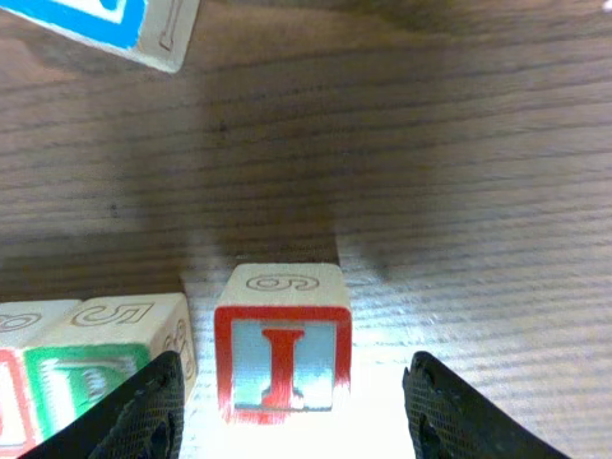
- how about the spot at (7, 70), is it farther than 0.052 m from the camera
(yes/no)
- yes
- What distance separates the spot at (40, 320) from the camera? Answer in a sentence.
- From the lens, the spot at (40, 320) is about 0.106 m away.
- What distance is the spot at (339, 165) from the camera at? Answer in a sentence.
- As far as I can tell, the spot at (339, 165) is 0.112 m from the camera.
